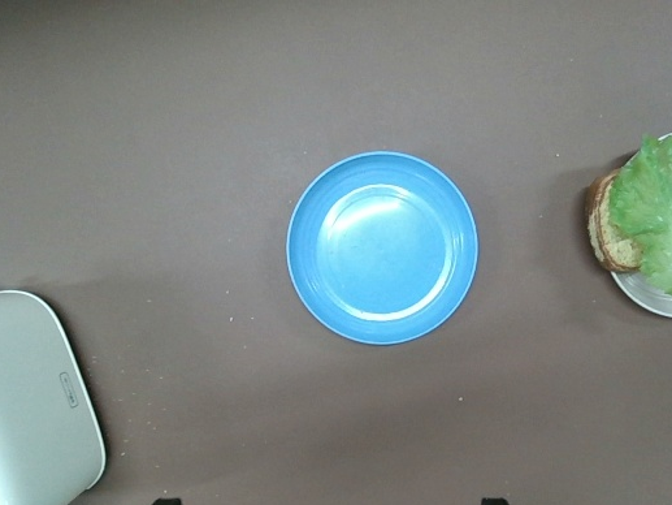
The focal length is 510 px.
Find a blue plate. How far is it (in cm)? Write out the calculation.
Position in the image: (382, 231)
Edge pixels: (382, 152), (382, 344)
Apparent size = 344 - 152 = 192 px
Actual size ≈ 19.8 cm
Depth = focal length · actual size / apparent size = 510 · 19.8 / 192 = 52.6 cm
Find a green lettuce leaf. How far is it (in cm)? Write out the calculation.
Position in the image: (660, 191)
Edge pixels: (651, 284), (664, 139)
Apparent size = √((664 - 651)² + (284 - 139)²) = 146 px
Actual size ≈ 14.5 cm
Depth = focal length · actual size / apparent size = 510 · 14.5 / 146 = 50.7 cm
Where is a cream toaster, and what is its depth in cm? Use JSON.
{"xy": [25, 449], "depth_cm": 43.1}
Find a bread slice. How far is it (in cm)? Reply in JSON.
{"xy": [616, 253], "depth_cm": 50.4}
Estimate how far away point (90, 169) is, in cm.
52.6
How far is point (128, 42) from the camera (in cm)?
51.2
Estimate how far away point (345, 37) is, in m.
0.52
